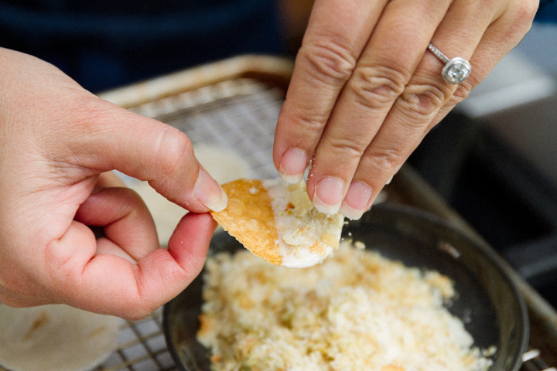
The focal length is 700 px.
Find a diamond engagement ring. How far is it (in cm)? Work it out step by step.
Position in the image: (452, 66)
Endpoints: (428, 45), (466, 78)
Size in the image = sqrt((466 - 428)^2 + (78 - 45)^2) = 50 px
True size: about 1.7 cm
Distance = focal length * true size / size in the image = 700 * 1.7 / 50 = 23.8 cm
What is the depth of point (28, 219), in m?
0.244
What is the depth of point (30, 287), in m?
0.255
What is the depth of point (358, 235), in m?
0.349
